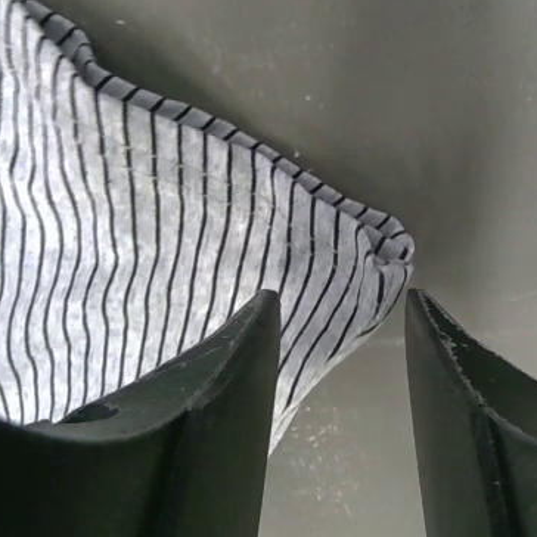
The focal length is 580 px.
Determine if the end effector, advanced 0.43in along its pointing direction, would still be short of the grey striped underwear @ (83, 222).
Yes.
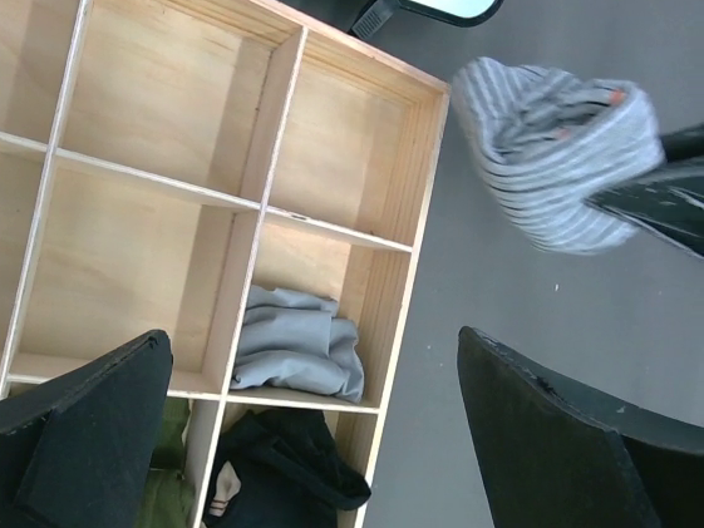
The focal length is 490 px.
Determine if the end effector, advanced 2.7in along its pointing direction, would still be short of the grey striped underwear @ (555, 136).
Yes.
